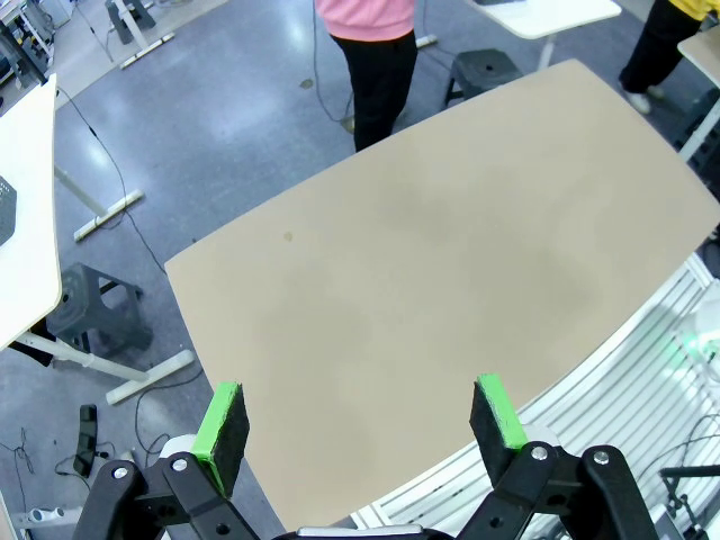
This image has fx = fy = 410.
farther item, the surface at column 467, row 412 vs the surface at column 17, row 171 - the surface at column 17, row 171
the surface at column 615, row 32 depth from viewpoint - 225cm
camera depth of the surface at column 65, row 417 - 158cm
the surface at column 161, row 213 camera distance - 194cm
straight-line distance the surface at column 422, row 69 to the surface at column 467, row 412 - 210cm
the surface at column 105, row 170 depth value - 213cm
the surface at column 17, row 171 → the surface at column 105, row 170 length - 122cm
